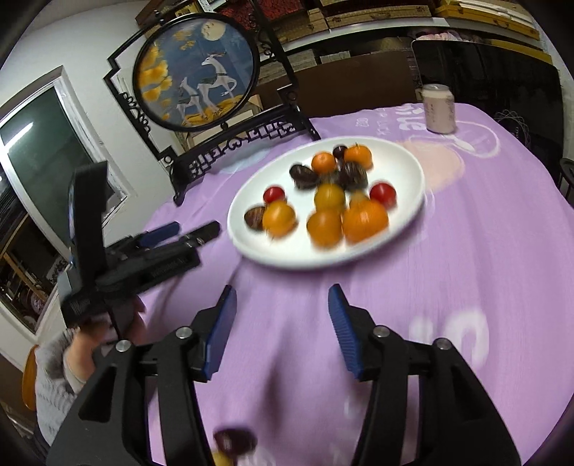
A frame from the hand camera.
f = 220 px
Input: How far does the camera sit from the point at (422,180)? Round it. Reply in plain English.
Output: It's 20 cm away.
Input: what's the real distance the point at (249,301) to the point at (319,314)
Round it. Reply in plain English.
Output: About 8 cm.
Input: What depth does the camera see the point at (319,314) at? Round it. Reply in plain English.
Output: Its depth is about 18 cm.
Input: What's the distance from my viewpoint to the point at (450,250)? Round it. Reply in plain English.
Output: That's 16 cm.
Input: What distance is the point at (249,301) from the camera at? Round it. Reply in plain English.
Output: It's 22 cm away.
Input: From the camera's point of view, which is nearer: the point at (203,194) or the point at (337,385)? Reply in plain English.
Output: I'd say the point at (337,385).
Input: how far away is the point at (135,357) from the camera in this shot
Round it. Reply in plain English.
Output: Roughly 6 cm.
